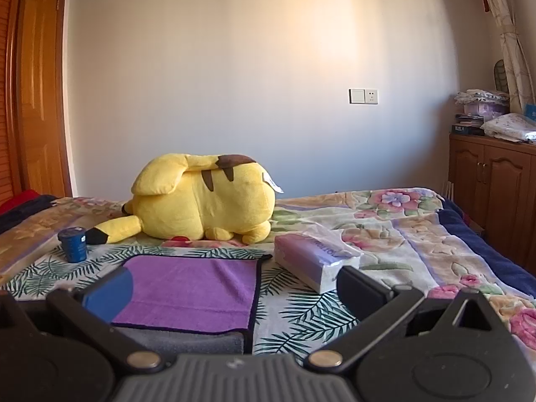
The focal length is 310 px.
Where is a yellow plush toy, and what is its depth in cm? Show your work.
Location: (191, 196)
Endpoints: (184, 154), (184, 236)
Size in pixels = 236 - 154 = 82 px
Physical size ~ 21.6 cm
Depth = focal length * physical size / size in pixels = 310 * 21.6 / 82 = 81.7 cm
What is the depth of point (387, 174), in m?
1.69
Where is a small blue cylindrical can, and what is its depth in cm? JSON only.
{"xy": [73, 238], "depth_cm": 60.2}
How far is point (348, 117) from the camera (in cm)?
165.5
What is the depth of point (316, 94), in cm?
165.4
